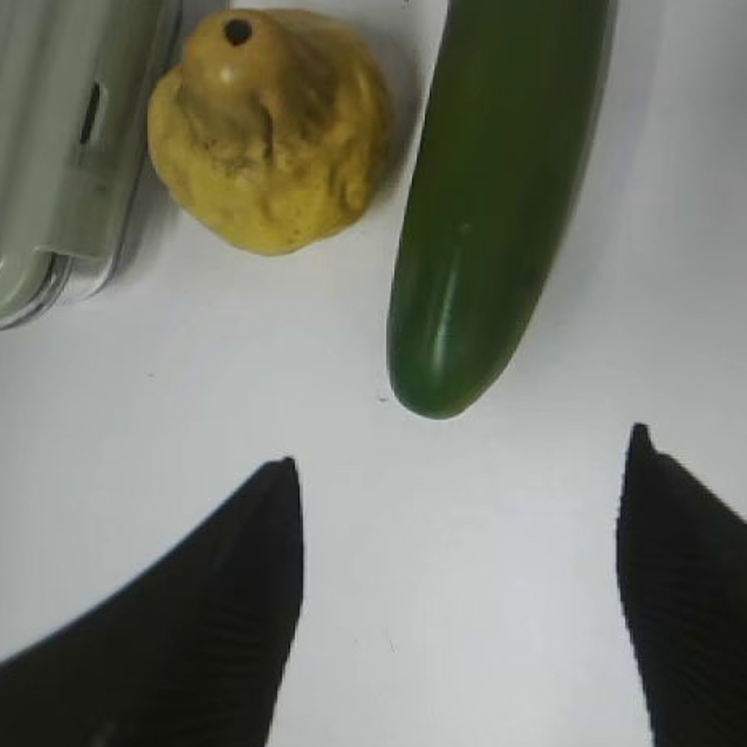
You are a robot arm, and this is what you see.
Input: Going by the picture from the wrist, should the gripper shift up or shift down to point at the cucumber at (513, 98)? Reply in plain English.
Output: The answer is up.
Input: How far left/right must the TCP travel to sit in line with the cucumber at (513, 98) in centimeters? Reply in plain English.
Output: 1.7 cm to the right to line up with the cucumber at (513, 98).
Input: What is the forward (approach-axis) distance from the jaw tips to the cucumber at (513, 98) in centimeters? Reply in plain English.
Output: Roughly 12.2 cm ahead of the tips.
